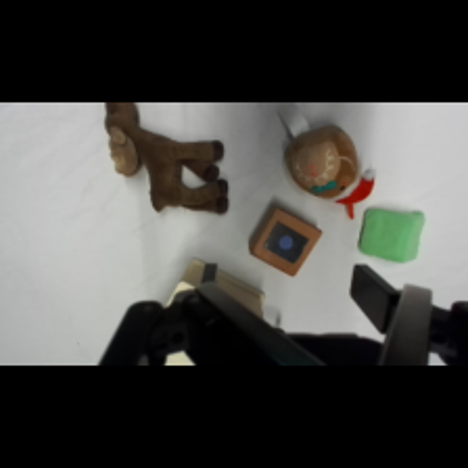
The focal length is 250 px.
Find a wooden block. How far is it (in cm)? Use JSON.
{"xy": [283, 241], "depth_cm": 41.5}
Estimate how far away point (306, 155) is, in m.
0.349
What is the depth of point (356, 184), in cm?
37.3
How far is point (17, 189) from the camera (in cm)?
44.2
